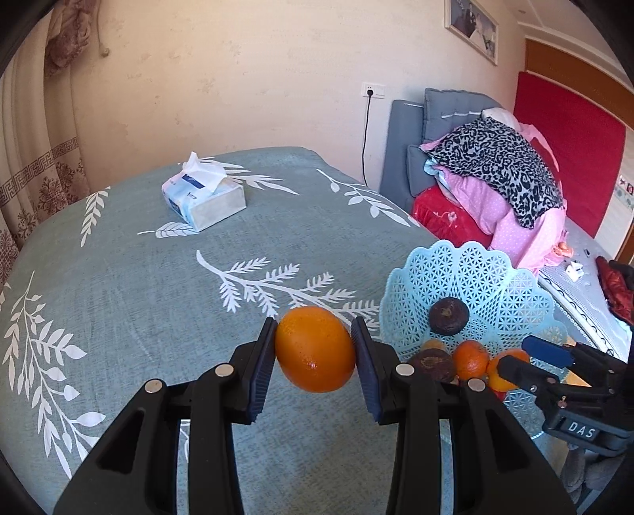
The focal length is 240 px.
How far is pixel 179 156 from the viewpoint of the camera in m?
0.904

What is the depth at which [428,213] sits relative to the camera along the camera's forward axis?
4.331 ft

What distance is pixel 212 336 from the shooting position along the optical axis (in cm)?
20.7

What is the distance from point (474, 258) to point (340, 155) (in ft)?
4.164

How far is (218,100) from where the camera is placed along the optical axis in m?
0.838

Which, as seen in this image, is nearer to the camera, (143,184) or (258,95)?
(143,184)

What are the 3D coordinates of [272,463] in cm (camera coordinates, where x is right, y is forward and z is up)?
(-3.1, 13.0, -14.7)

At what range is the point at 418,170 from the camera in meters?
1.323

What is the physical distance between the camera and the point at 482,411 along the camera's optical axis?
5.1 centimetres

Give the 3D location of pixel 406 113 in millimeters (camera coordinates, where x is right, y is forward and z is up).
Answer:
(580, 1251, 927)

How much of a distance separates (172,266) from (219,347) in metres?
0.133

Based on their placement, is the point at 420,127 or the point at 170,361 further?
the point at 420,127

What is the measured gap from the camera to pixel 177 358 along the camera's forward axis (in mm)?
186

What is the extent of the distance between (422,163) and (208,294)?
4.729 ft

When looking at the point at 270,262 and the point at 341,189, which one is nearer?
the point at 270,262

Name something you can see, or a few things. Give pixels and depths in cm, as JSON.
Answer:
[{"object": "tissue box", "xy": [204, 198], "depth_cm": 30.2}, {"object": "light blue lattice basket", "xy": [468, 277], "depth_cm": 24.0}, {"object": "teal leaf-print tablecloth", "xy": [119, 285], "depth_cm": 23.3}]

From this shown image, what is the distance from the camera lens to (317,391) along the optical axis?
104mm

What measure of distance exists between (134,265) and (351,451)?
321 mm
